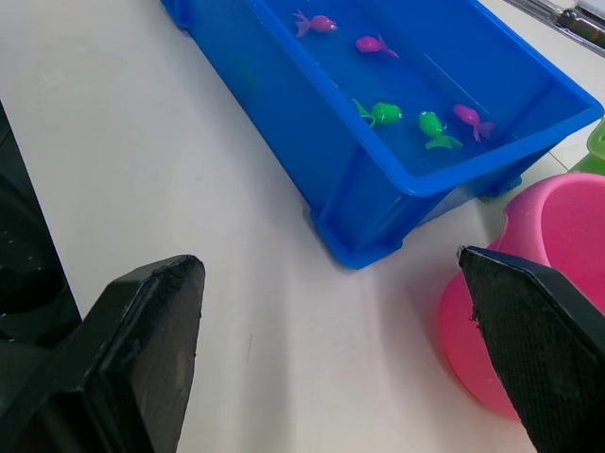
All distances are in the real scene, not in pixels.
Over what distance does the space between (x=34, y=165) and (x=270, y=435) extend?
196 millimetres

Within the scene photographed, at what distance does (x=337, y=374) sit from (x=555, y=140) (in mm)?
187

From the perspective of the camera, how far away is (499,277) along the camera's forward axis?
8.1 cm

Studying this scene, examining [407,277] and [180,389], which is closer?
[180,389]

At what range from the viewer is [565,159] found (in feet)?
1.119

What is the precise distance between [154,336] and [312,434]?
0.138 meters

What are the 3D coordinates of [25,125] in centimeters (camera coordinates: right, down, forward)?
(-16.9, -6.0, 22.3)

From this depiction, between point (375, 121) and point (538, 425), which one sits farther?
point (375, 121)

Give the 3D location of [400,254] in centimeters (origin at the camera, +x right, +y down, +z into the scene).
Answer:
(6.3, 1.9, 23.7)

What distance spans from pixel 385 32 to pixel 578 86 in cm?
16.9

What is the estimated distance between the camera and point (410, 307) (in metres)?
0.219

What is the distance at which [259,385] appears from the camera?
0.178 metres

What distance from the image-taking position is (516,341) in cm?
7.4

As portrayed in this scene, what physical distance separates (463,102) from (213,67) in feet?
0.705

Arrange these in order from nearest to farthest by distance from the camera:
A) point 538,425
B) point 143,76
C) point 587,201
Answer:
1. point 538,425
2. point 587,201
3. point 143,76

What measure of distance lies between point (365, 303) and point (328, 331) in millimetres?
29

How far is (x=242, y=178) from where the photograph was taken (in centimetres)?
23.8

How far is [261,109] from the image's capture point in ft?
0.813

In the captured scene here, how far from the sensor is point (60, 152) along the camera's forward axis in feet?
0.717

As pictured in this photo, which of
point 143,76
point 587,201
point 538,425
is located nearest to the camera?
point 538,425

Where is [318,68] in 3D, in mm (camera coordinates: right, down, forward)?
(8, -79, 186)

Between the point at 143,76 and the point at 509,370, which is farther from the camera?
the point at 143,76

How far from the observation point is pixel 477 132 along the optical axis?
312 mm
